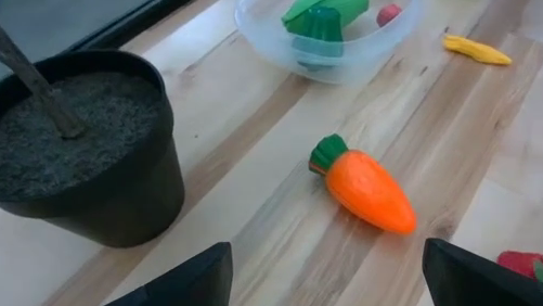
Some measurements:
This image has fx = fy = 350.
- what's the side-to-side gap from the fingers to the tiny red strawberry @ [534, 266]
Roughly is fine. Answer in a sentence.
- The sideways correction needed to align the end effector with the tiny red strawberry @ [534, 266] is 0.13m to the right.
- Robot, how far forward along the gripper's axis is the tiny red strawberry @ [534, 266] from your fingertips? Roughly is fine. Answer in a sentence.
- The fingertips would draw level with the tiny red strawberry @ [534, 266] after a forward move of 0.08m.
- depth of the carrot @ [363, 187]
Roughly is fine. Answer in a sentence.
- The camera sees the carrot @ [363, 187] at a depth of 0.24m.
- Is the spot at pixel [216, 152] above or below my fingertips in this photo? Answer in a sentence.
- The spot at pixel [216, 152] appears above the fingertips in the photo.
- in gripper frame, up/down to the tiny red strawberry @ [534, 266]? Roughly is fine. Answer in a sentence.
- In tool coordinates, the vertical delta from the gripper's pointing axis to the tiny red strawberry @ [534, 266] is 0.06m down.
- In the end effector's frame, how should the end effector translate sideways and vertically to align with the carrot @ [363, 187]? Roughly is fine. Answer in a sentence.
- The sideways and vertical offset from the gripper's axis to the carrot @ [363, 187] is 0.04m to the right and 0.02m down.
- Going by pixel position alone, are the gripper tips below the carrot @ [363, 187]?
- Yes.
